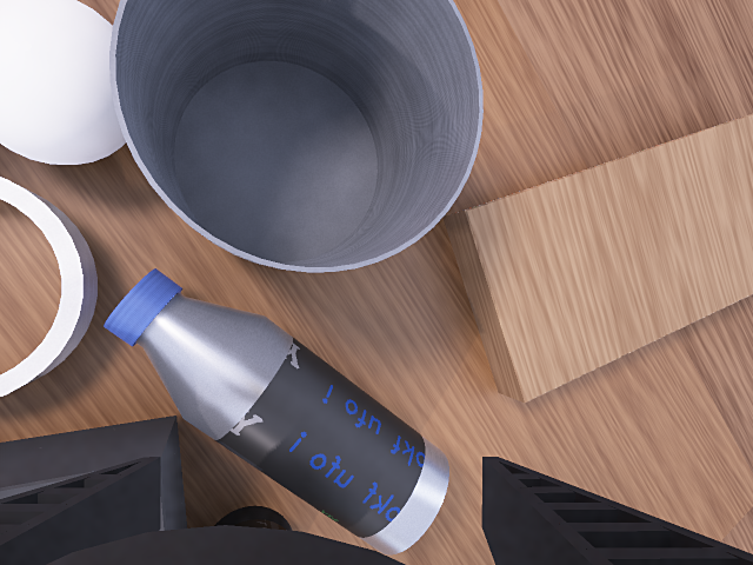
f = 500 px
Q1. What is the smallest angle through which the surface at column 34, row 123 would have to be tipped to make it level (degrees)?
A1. 49°

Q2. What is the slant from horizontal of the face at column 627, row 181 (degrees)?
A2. 0°

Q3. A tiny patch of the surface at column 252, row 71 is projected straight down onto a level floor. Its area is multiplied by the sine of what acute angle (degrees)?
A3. 90°

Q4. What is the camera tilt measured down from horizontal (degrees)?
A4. 73°

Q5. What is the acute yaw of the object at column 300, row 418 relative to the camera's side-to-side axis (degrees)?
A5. 38°

